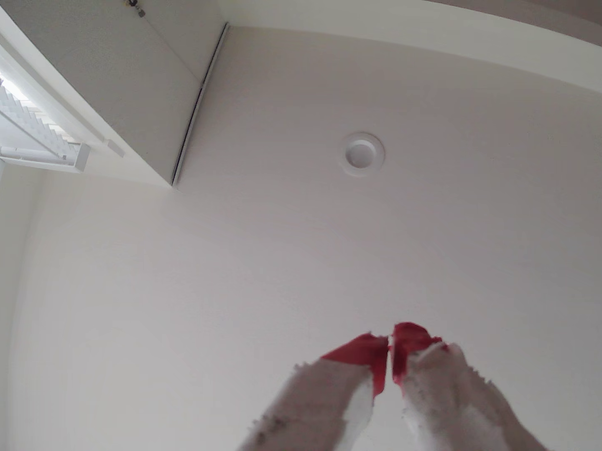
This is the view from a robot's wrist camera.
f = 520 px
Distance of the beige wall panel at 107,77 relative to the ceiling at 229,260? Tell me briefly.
About 282 millimeters.
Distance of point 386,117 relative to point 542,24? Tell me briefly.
About 261 millimeters.
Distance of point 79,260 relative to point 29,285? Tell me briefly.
About 115 millimeters.
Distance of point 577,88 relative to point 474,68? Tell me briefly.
About 162 millimeters.
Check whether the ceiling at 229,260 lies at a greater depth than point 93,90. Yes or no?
yes
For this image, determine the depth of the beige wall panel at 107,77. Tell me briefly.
The camera is 493 millimeters from the beige wall panel at 107,77.
